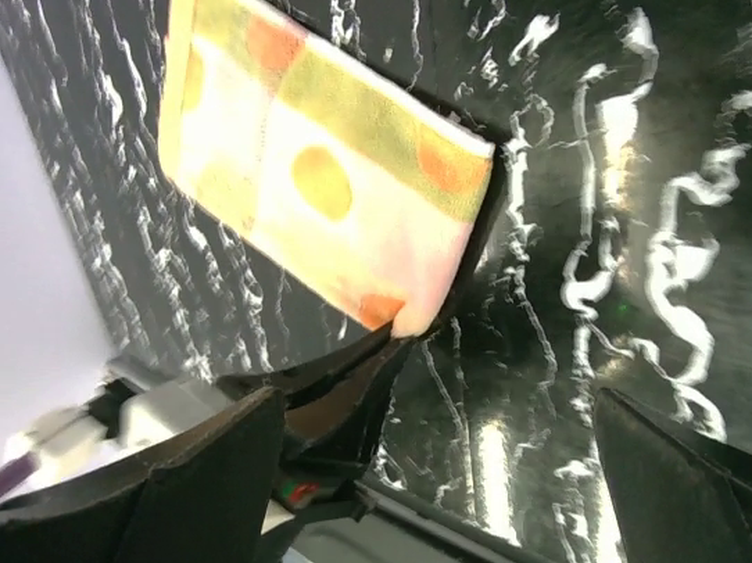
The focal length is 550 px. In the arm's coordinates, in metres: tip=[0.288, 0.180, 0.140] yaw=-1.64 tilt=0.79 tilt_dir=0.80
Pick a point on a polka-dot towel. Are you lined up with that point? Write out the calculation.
Polka-dot towel: at (314, 169)
Where the gripper would land if it went straight down: (610, 285)
Offset right in the image ≈ -0.169 m
Offset up in the image ≈ 0.040 m
Image right, in the arm's axes = (cos(yaw), sin(yaw)) = (cos(-1.64), sin(-1.64)) = (-0.069, -0.998)
Image up, in the arm's axes = (-sin(yaw), cos(yaw)) = (0.998, -0.069)
Move = offset right × image right + offset up × image up = -0.169 × (-0.069, -0.998) + 0.040 × (0.998, -0.069) = (0.052, 0.166) m
New position = tip + move = (0.288, 0.180) + (0.052, 0.166) = (0.340, 0.346) m
Length of the move = √(0.052² + 0.166²) = 0.174 m
Lined up (within 0.02 m)? 0.174 ≥ 0.02, so no
